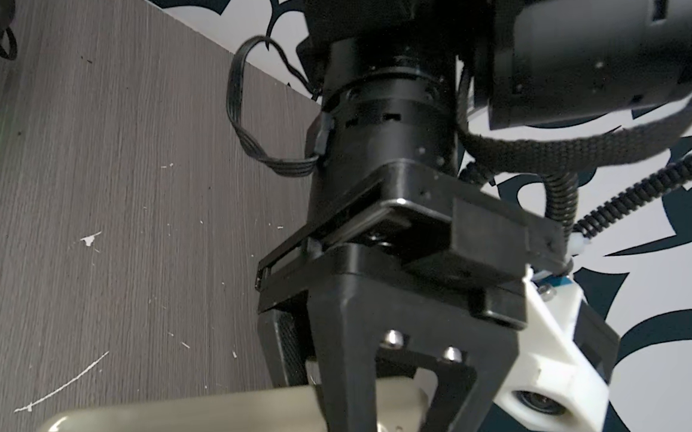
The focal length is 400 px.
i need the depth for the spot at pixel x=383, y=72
The depth is 16.8 cm.
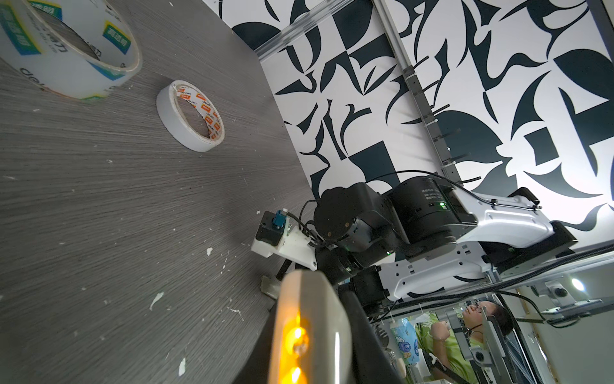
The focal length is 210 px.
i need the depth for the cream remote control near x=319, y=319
The depth is 5.6 cm.
